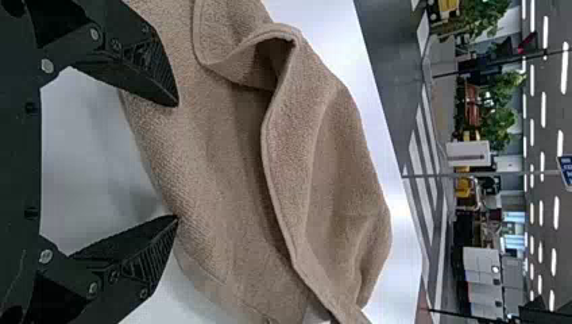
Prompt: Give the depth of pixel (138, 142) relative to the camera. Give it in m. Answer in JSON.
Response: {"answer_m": 0.18}

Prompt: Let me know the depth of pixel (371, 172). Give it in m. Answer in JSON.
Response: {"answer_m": 0.31}

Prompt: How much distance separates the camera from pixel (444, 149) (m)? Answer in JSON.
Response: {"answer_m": 7.28}

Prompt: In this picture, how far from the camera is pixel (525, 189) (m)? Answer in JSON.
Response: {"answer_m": 9.53}

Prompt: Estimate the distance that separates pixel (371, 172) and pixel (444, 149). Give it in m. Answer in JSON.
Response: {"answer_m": 7.98}

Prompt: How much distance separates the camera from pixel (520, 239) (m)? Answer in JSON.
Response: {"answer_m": 9.13}

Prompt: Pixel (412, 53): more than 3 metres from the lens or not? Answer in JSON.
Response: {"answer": true}

